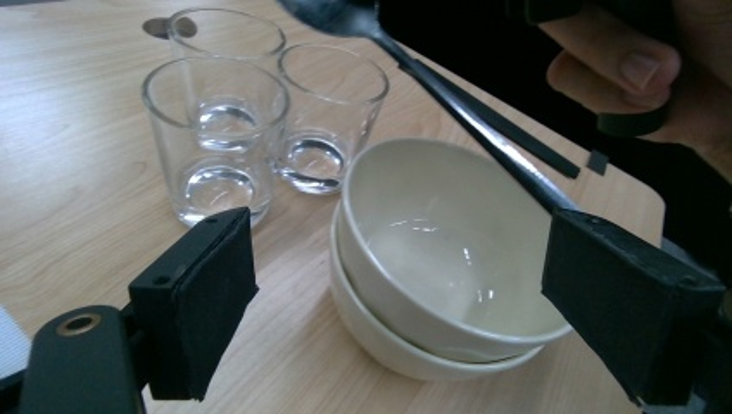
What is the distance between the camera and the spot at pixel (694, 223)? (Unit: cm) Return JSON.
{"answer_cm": 110.6}
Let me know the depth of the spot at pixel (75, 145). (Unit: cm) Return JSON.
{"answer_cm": 25.5}
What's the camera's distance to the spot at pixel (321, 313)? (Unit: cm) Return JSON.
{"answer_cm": 21.9}
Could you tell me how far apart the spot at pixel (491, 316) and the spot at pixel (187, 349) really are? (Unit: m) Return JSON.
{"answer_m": 0.172}
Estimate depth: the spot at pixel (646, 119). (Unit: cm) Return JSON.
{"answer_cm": 15.1}
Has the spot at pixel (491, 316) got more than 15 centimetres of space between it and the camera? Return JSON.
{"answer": true}
